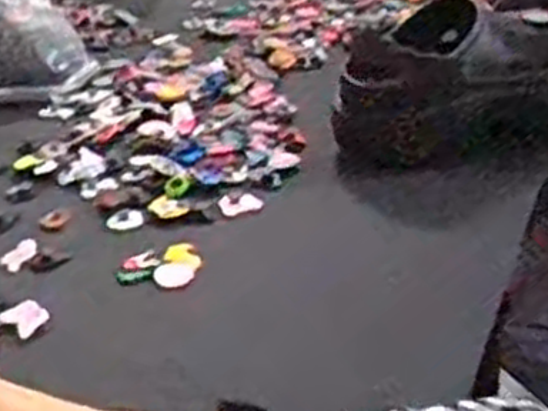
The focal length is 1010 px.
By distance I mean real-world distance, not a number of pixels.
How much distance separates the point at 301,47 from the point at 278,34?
0.160 feet

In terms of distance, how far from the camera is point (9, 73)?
96.7 cm

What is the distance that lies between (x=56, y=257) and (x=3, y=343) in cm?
10.6

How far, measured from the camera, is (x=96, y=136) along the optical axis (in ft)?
2.922

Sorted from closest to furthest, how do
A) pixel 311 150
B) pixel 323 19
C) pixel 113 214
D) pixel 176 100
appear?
pixel 113 214, pixel 311 150, pixel 176 100, pixel 323 19

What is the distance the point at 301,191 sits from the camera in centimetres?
80.3

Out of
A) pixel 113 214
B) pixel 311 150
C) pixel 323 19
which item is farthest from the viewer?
pixel 323 19

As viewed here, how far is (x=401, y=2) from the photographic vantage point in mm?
1181

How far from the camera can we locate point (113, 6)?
4.007ft

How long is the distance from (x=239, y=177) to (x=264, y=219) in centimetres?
5.4

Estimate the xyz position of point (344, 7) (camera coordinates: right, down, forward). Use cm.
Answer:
(8.3, -23.2, 118.0)

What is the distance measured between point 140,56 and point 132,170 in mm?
294

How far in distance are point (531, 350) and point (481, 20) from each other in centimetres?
53.9

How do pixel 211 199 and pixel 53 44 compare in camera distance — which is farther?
pixel 53 44

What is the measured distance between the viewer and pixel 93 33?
1161 millimetres

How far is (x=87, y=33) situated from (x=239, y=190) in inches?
18.24

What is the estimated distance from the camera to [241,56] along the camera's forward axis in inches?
41.28

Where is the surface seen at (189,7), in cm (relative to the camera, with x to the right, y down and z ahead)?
(-10.3, -23.9, 121.9)

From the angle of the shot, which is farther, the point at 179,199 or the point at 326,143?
the point at 326,143

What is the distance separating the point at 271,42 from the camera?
108.7 cm

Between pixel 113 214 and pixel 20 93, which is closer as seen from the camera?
pixel 113 214

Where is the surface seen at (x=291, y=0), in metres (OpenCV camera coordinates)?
(0.021, -0.244, 1.200)

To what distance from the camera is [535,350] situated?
49.48 inches
